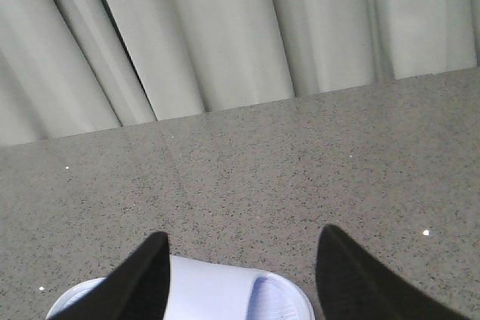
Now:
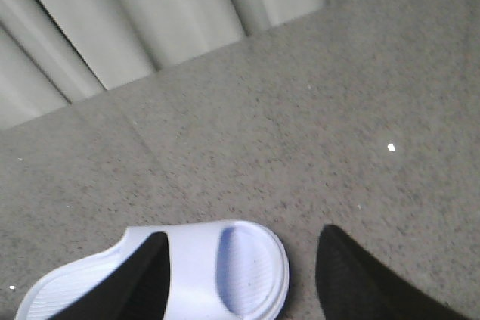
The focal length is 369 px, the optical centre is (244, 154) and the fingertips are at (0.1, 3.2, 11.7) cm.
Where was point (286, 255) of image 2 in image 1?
[314, 318]
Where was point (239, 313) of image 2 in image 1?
out of view
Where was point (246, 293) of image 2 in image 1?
out of view
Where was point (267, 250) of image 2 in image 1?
[296, 308]
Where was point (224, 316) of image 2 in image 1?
out of view
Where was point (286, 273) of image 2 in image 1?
out of view
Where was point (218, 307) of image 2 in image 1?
out of view
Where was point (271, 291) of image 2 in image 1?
out of view
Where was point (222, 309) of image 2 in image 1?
out of view
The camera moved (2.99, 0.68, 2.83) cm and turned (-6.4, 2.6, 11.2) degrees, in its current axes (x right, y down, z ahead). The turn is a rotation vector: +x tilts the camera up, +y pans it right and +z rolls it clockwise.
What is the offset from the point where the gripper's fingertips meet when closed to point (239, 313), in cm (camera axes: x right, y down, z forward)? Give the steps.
Match in image 1: out of view, so can't triangulate
Depth by eye: about 25.5 cm
Right of the camera = (x - centre x) * depth / focal length = (239 - 244) * 25.5 / 369 = -0.3 cm
Down from the camera = (y - centre y) * depth / focal length = (313 - 154) * 25.5 / 369 = 11.0 cm
Offset = (right, down, depth) - fingertips = (-0.3, 11.0, 25.5) - (0.1, 3.2, 11.7) = (-0.4, 7.8, 13.8) cm
Is that point where the fingertips would close? no
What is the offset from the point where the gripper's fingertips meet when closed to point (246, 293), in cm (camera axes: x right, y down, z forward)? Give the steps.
Match in image 1: out of view, so can't triangulate
Depth by eye: about 27.4 cm
Right of the camera = (x - centre x) * depth / focal length = (246 - 244) * 27.4 / 369 = 0.1 cm
Down from the camera = (y - centre y) * depth / focal length = (293 - 154) * 27.4 / 369 = 10.3 cm
Offset = (right, down, depth) - fingertips = (0.1, 10.3, 27.4) - (0.1, 3.2, 11.7) = (0.0, 7.1, 15.7) cm
Is that point where the fingertips would close? no
